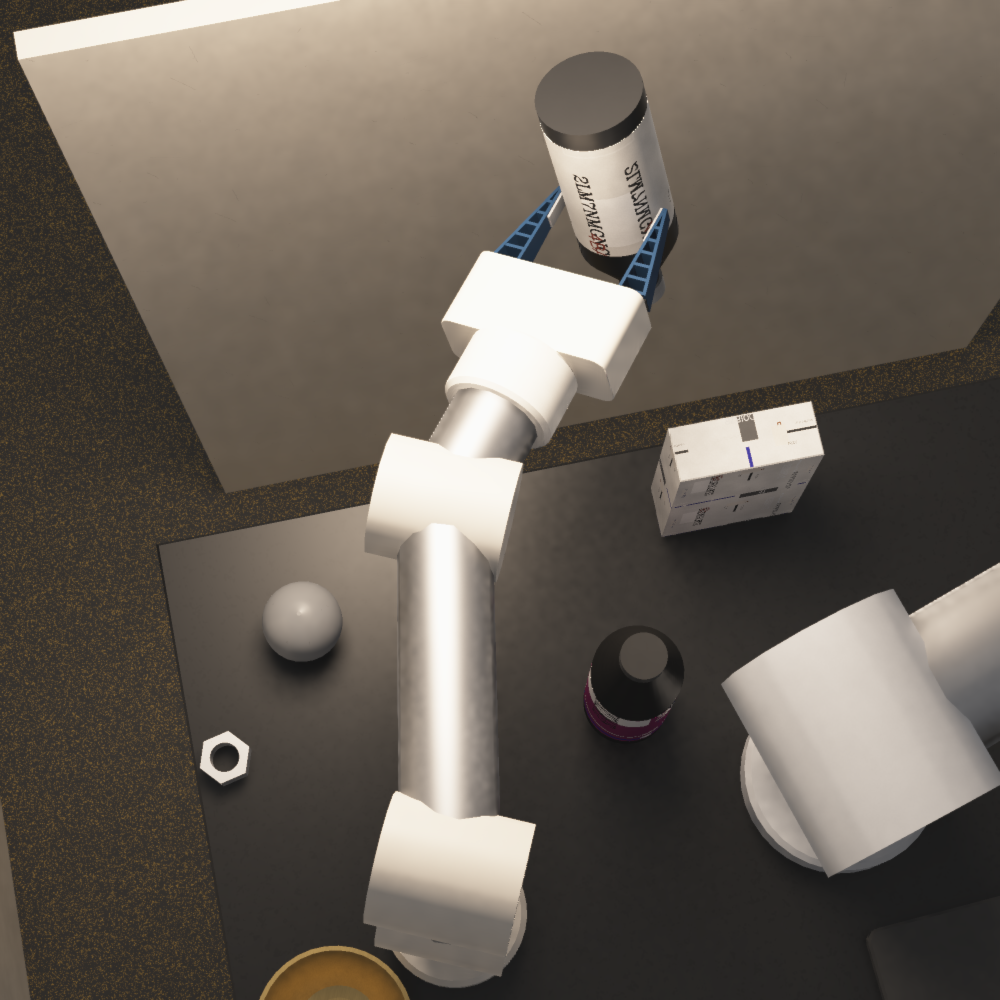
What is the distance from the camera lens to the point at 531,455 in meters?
2.52

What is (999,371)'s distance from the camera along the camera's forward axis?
8.353ft

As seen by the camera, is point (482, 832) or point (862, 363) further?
point (862, 363)

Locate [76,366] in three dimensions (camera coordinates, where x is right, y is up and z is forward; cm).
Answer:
(-50.3, 15.9, 254.2)

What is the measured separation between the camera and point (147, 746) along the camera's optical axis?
2431 millimetres

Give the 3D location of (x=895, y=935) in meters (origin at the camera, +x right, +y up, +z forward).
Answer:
(0.273, -0.300, 1.476)

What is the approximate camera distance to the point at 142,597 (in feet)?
8.12

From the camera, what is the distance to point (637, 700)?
54.33 inches

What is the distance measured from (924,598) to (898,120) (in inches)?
18.82

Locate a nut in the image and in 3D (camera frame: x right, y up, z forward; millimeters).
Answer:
(219, 743), at (-197, -171, 1502)

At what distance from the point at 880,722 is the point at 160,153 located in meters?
0.78

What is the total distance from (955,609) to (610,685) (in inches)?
12.90

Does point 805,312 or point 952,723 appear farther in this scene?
point 805,312

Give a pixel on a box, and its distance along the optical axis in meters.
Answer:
(735, 468), 1.406 meters

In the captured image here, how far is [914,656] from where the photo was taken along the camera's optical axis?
107.4 cm

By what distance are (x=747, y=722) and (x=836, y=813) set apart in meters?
0.07

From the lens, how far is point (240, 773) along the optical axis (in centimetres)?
149.6

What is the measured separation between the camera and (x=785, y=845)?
1.47 m

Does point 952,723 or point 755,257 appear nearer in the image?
point 952,723
